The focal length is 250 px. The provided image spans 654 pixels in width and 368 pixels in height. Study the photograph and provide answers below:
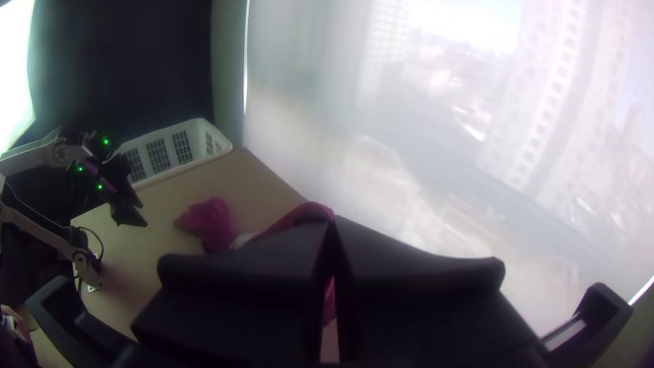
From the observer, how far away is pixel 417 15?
49.6 centimetres

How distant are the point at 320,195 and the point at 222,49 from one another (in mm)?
1084

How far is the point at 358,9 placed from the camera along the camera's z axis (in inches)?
23.60

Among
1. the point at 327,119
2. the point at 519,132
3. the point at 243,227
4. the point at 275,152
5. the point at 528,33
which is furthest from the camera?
the point at 275,152

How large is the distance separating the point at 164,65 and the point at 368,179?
1464 millimetres

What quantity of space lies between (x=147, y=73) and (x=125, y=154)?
676mm

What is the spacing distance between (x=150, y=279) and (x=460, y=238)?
0.85 m

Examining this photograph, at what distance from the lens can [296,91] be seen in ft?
3.04

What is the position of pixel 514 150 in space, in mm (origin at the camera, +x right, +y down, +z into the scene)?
(450, -66, 465)

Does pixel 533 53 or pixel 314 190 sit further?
pixel 314 190

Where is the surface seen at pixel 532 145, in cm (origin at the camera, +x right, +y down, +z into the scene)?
(47.8, -7.5, 42.5)

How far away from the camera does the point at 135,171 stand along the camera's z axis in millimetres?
928

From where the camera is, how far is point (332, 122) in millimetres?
858

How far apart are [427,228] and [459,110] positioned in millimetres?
381

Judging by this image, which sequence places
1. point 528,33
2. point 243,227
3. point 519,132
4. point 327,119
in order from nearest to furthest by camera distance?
1. point 528,33
2. point 519,132
3. point 243,227
4. point 327,119

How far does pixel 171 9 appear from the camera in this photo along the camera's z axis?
3.336 feet

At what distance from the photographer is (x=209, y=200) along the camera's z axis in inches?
26.27

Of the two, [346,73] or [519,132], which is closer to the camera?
[519,132]

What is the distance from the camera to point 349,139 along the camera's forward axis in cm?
83.2

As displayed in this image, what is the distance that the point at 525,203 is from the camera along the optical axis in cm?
47.9

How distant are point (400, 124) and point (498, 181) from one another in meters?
0.32

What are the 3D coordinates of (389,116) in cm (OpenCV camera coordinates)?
(18.4, -19.6, 69.0)
